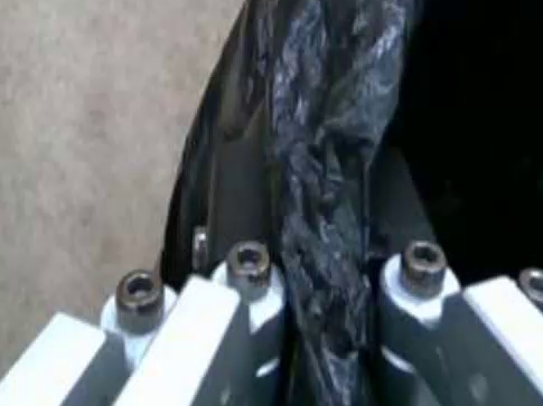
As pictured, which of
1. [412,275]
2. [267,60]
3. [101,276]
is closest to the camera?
[412,275]

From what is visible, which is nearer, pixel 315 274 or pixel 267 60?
pixel 315 274

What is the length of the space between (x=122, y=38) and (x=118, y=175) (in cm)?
12.2

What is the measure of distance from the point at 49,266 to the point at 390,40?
14.34 inches

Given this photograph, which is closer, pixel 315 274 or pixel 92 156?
pixel 315 274

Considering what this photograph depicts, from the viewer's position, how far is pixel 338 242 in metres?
0.095

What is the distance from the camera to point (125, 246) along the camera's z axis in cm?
44.7

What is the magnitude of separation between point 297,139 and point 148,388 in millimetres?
45

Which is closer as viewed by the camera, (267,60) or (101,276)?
(267,60)

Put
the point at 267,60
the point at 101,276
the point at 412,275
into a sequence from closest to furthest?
the point at 412,275 < the point at 267,60 < the point at 101,276

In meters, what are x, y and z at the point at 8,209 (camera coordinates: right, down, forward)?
(-0.201, 0.004, 0.410)

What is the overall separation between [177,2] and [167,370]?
21.86 inches

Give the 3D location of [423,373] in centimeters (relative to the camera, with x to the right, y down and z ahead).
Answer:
(2.4, 2.0, 9.0)

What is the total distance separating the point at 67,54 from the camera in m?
0.492

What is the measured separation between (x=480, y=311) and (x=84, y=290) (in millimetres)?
382

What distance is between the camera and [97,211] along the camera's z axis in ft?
1.468

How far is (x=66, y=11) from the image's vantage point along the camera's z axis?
51.0 cm

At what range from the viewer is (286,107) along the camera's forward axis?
10.4 centimetres

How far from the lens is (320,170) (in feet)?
0.323

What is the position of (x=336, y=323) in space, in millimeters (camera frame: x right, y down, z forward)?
(11, 15, 92)

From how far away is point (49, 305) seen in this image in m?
0.399

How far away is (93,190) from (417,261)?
400 mm

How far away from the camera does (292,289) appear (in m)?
0.094
